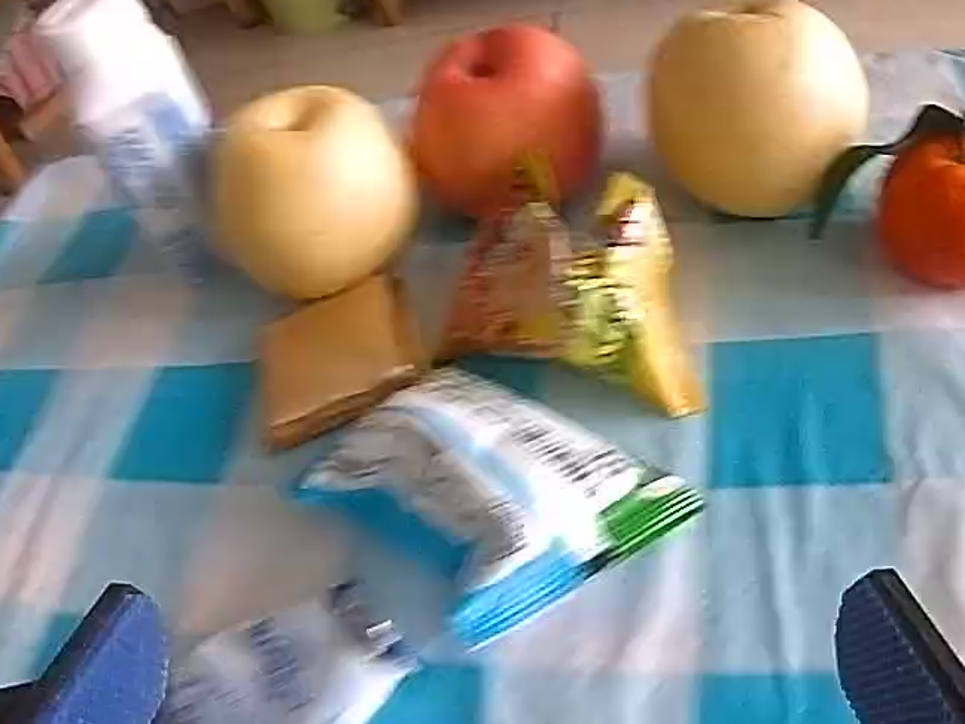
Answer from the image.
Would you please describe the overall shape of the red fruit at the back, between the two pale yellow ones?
Roughly round
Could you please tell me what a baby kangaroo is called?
A baby kangaroo is called a joey.
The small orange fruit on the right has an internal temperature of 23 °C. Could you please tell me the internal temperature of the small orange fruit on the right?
The internal temperature of the small orange fruit is 23 °C.
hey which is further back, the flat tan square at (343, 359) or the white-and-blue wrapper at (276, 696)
The flat tan square
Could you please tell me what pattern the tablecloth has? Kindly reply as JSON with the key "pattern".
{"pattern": "checked"}
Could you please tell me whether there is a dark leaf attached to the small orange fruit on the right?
Yes, the small orange fruit has a dark leaf attached to it.
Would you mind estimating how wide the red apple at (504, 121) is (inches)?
2.9in
